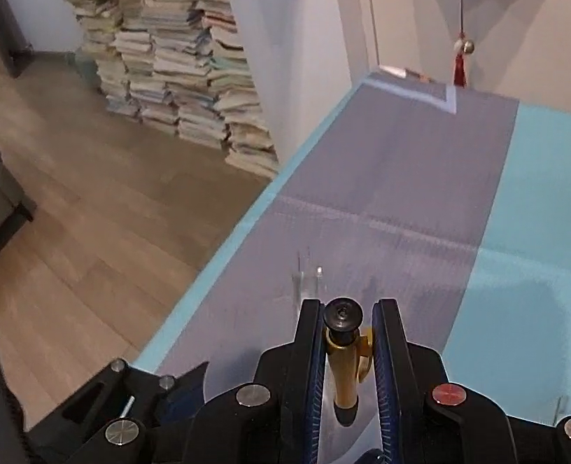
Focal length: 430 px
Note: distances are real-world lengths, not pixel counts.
The distance of point (467, 301) from point (304, 451) is about 0.2 metres.
The actual distance between point (13, 136) and point (502, 46) is close to 2.1 metres.
Point (95, 116) is at a depth of 1.6 metres.
Point (219, 146) appears at a camera distance of 1.3 metres.
In this image, the depth of point (502, 46) is roughly 0.5 metres.
When point (13, 136) and point (173, 155) are compared by camera distance, the farther is point (13, 136).
The direct distance between point (219, 146) and point (95, 116) works out to 0.8 metres.
